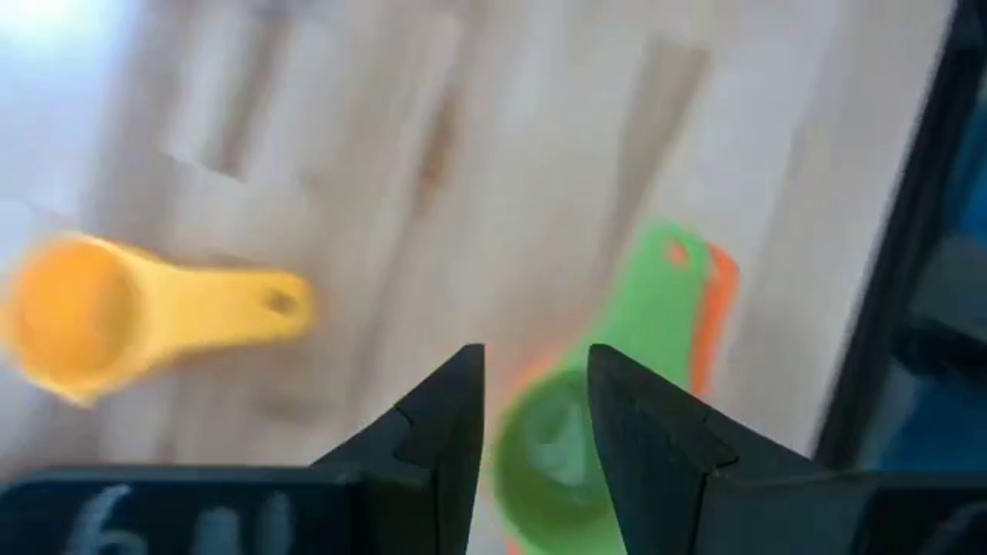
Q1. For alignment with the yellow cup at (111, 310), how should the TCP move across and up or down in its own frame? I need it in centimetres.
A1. 21.3cm left; 4.7cm down

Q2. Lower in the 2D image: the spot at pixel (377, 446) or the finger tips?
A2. the spot at pixel (377, 446)

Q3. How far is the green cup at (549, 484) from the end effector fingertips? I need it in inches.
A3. 4.9in

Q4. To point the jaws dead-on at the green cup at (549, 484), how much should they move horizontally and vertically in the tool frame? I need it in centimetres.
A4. 1.2cm right; 9.9cm down

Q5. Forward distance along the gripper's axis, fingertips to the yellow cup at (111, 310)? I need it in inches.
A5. 5.6in

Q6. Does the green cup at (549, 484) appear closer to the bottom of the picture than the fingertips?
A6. yes

